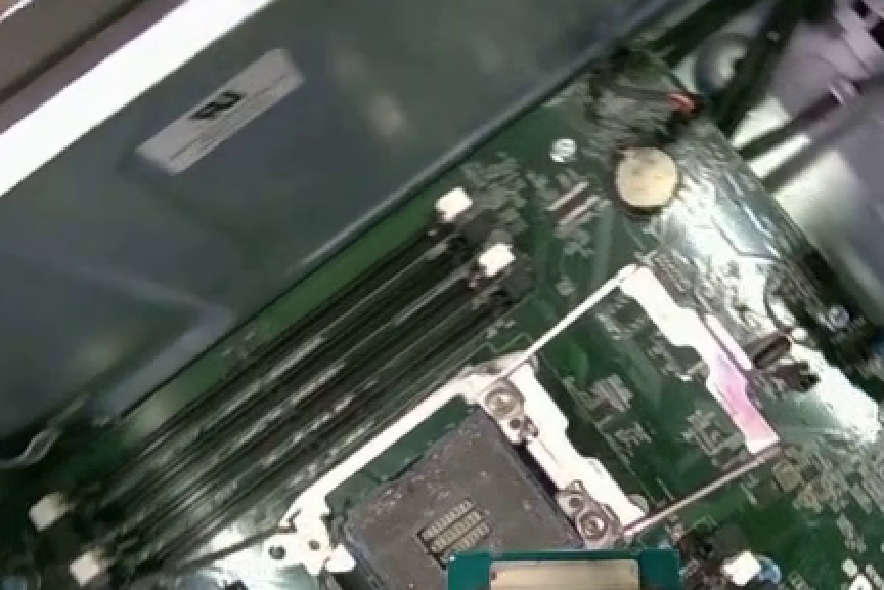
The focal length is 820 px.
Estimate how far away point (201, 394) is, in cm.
25.0
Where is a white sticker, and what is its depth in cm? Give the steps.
Pixel: (273, 78)
Endpoints: (155, 163), (291, 64)
Size in pixels = √((291 − 155)² + (163 − 64)²) = 168 px
Physical size ≈ 3.0 cm
Depth = focal length × physical size / size in pixels = 820 × 3.0 / 168 = 14.6 cm
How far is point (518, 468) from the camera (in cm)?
24.5
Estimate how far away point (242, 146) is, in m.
0.161
